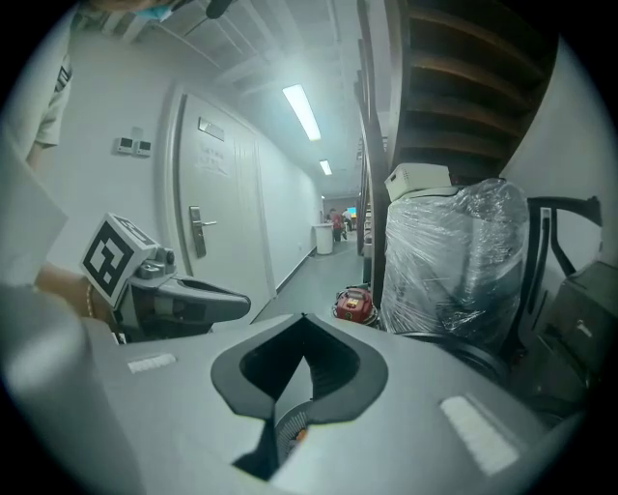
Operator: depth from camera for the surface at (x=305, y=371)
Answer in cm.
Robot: Approx. 76.7 centimeters.
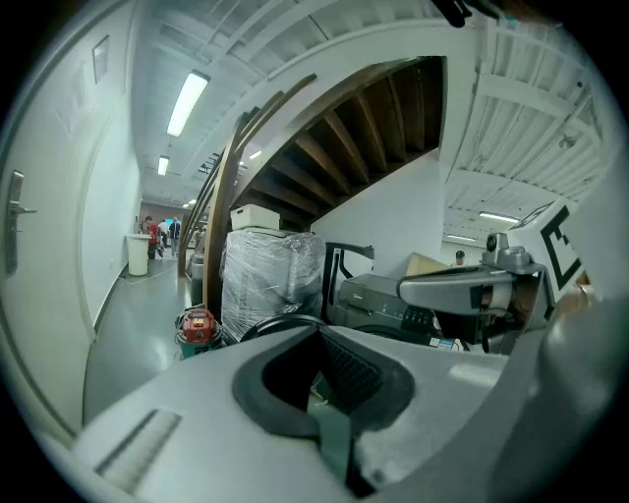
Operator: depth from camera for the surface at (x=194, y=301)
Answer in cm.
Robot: Approx. 141.8 centimeters.
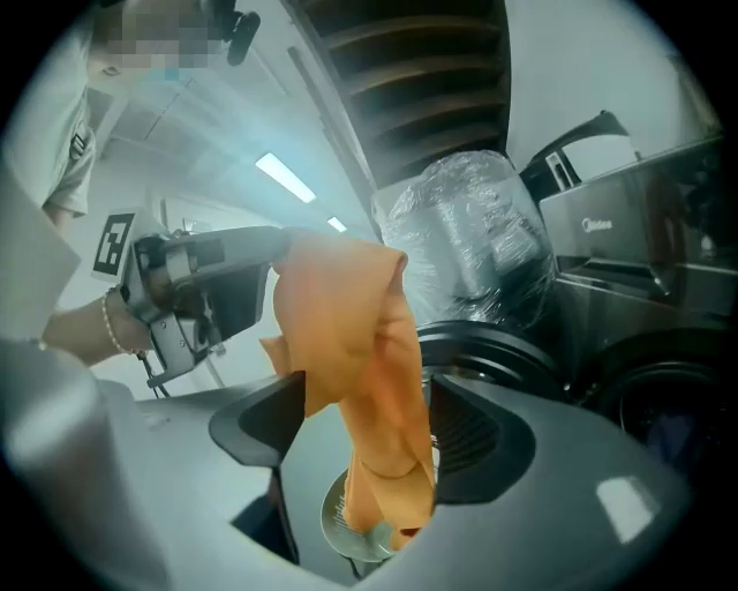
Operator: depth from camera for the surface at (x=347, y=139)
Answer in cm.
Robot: Approx. 110.8 centimeters.
